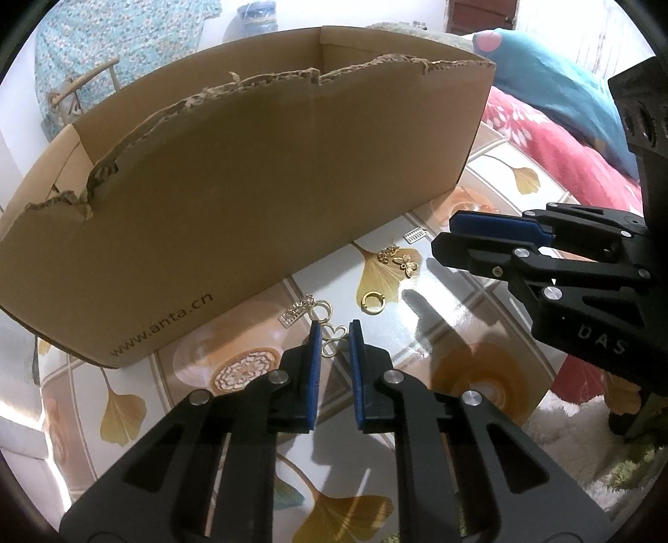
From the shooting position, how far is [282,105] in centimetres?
6.8

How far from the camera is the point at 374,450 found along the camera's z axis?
0.096m

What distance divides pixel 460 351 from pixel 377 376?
0.067 m

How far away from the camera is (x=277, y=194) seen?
9.7cm

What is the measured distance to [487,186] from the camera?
198 mm

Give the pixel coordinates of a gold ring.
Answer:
[373,302]

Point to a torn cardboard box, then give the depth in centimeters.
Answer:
[259,188], 8.9 centimeters

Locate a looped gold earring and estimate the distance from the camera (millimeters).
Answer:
[334,341], 128 millimeters

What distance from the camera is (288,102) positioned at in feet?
0.224

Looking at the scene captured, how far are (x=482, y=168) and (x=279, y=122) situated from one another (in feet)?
0.713

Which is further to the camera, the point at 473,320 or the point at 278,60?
the point at 278,60

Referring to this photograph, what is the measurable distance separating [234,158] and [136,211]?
37 millimetres

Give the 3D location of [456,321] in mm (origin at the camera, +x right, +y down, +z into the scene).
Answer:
(68, 31, 132)

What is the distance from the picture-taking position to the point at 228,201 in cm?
8.5

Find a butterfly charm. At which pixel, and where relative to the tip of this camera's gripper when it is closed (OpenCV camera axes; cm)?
(407,264), offset (4.4, -3.6, 2.3)

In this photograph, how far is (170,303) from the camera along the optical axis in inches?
4.04

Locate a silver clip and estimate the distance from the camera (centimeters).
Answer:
(297, 311), 13.7 centimeters

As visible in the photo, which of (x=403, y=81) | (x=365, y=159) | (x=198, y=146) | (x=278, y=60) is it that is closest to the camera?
(x=198, y=146)

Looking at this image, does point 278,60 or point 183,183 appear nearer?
point 183,183

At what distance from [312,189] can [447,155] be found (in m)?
0.104

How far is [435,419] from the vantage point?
0.058 metres

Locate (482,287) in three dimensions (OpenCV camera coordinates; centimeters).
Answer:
(9.3, 1.3, 14.3)
